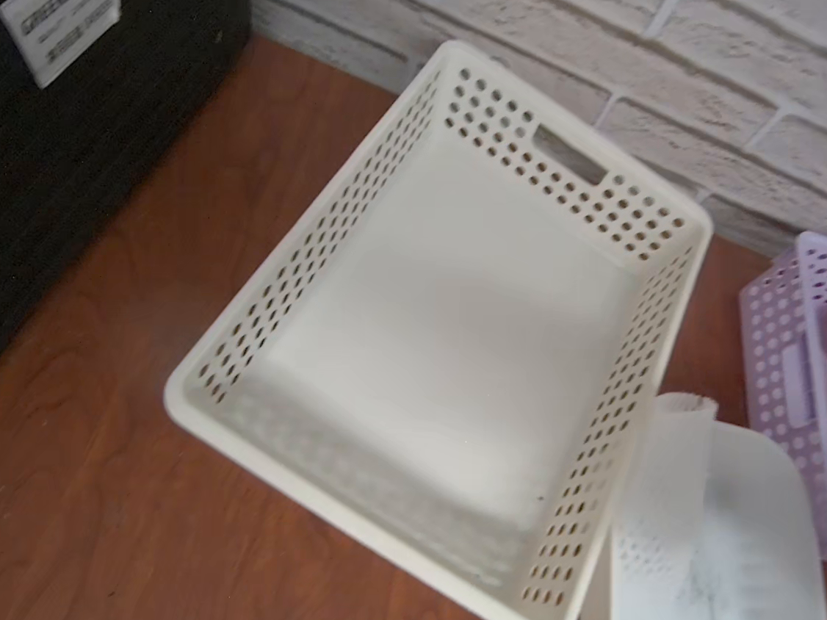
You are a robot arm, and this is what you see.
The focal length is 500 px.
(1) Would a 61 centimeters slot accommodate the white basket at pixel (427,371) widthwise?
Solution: yes
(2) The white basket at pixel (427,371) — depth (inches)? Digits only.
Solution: 15.5
